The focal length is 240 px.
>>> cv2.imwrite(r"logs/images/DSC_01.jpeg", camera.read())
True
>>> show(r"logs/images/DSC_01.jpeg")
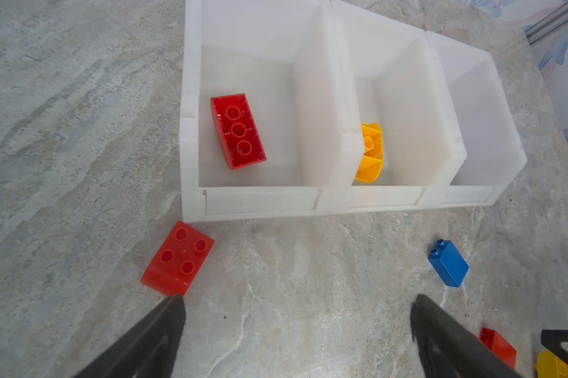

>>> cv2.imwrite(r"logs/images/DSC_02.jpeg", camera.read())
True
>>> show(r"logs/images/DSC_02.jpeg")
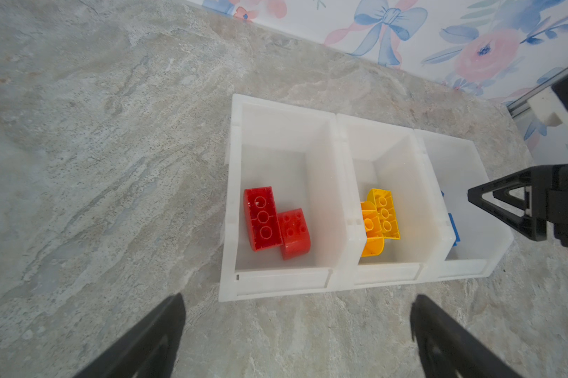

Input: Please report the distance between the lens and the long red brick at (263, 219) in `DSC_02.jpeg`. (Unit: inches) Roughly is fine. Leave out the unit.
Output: 11
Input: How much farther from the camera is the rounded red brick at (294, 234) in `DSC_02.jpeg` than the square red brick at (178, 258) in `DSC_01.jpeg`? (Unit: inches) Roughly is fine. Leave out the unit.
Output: 4
